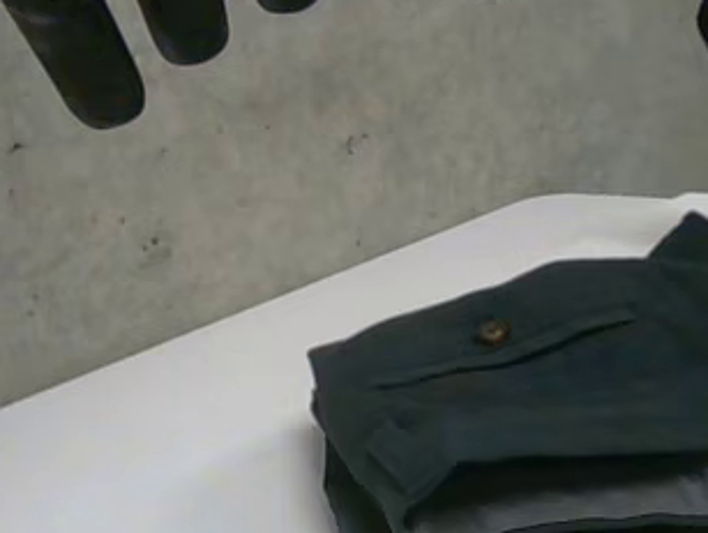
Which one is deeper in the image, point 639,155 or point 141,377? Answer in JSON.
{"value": "point 639,155"}

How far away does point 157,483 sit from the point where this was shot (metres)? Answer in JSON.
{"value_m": 0.476}

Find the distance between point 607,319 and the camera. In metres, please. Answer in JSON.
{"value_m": 0.368}

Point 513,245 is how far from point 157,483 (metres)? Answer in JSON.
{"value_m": 0.419}

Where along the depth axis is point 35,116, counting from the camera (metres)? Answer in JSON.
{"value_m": 0.657}

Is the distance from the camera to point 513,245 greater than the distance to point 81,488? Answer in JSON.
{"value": true}

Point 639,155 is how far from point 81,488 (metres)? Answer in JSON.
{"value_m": 0.813}

